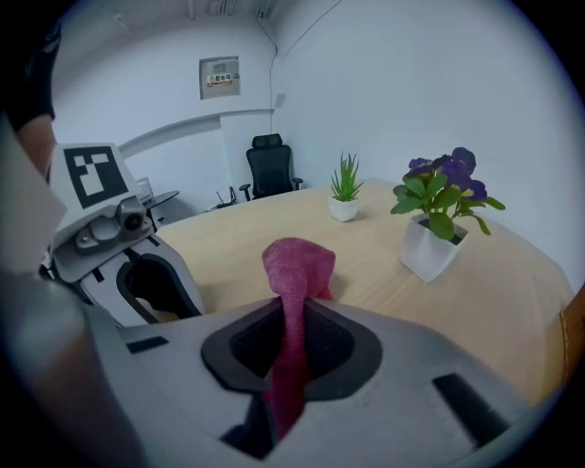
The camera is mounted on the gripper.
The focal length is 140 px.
Let me know the depth of the point at (313,266). Answer in a sentence. Relative to the camera, the point at (313,266) sits at a depth of 117 mm.
What depth would a depth sensor at the camera report for the pink cloth at pixel (295,266)? Answer in a sentence. The camera is separated from the pink cloth at pixel (295,266) by 109 mm.
Which one is deeper in the image, the point at (375,185) or the point at (207,266)? Answer in a sentence. Of the point at (207,266) and the point at (375,185), the more remote from the camera is the point at (375,185).
Find the distance between the point at (232,179) and the camera. Answer in a sentence. From the lens, the point at (232,179) is about 1674 mm away.
How far from the camera would you say the point at (313,135) is? Answer in a sentence. Relative to the camera, the point at (313,135) sits at a depth of 1119 mm.
So how far is the point at (377,258) from the point at (313,266)? Answer in a sentence. The estimated distance from the point at (313,266) to the point at (377,258) is 126 mm.
Which is farther from the spot the photo was taken from, the point at (377,258) or the point at (419,258)? Answer in a sentence. In terms of distance to the camera, between the point at (377,258) and the point at (419,258) the larger belongs to the point at (377,258).
